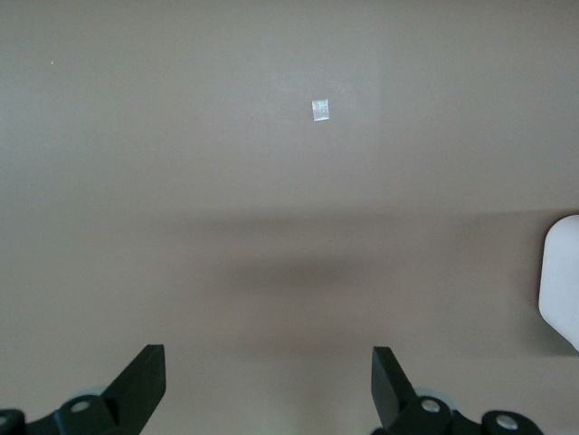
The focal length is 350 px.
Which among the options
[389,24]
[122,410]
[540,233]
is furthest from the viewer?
[540,233]

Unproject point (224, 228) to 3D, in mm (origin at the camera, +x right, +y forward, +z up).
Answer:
(-111, 577, -12)

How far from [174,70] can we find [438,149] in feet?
1.376

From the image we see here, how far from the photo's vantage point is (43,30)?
1.691ft

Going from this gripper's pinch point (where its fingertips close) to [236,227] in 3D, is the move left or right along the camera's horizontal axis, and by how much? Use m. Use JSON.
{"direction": "left", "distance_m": 0.081}

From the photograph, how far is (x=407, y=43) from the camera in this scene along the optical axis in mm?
506

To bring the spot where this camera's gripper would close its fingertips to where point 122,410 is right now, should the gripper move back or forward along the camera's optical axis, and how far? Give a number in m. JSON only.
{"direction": "back", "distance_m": 0.049}

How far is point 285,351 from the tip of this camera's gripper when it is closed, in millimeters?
493

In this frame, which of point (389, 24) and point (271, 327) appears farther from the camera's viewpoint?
point (271, 327)

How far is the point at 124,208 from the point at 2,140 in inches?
8.49

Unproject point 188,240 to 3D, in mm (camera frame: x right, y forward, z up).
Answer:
(-173, 584, -32)

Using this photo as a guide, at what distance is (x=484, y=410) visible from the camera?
2.109 feet

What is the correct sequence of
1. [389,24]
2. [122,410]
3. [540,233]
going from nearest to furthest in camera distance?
[122,410] → [389,24] → [540,233]

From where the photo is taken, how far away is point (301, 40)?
50.9 cm

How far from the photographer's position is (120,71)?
52.5 cm

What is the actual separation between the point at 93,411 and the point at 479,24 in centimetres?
61.5

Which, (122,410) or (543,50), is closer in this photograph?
(122,410)

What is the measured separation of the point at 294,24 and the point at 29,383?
785 millimetres

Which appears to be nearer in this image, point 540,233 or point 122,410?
point 122,410

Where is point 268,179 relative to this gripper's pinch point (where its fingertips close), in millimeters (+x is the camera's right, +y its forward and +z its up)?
(-28, 393, 128)

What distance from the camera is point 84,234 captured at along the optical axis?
58.5 cm

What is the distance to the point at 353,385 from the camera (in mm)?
644

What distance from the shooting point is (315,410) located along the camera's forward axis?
2.163ft

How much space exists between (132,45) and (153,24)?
45 millimetres

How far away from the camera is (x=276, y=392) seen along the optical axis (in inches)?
25.63

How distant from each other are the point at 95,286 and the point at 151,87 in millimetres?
351

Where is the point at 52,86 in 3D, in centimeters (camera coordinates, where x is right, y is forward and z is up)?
(-36.7, 53.2, 20.6)
